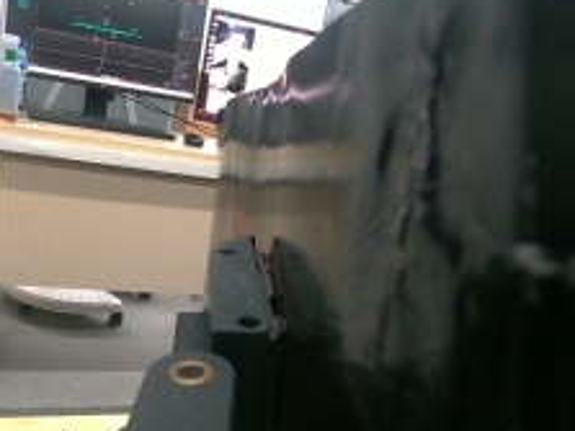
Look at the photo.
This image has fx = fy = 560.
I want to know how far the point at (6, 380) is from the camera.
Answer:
In camera coordinates, the point at (6, 380) has a depth of 143.8 cm.
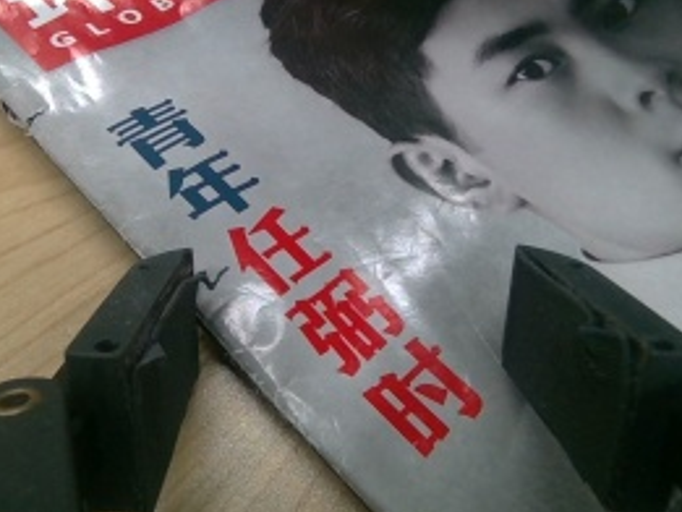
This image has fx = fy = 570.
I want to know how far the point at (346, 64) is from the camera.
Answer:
In camera coordinates, the point at (346, 64) has a depth of 14.2 cm.
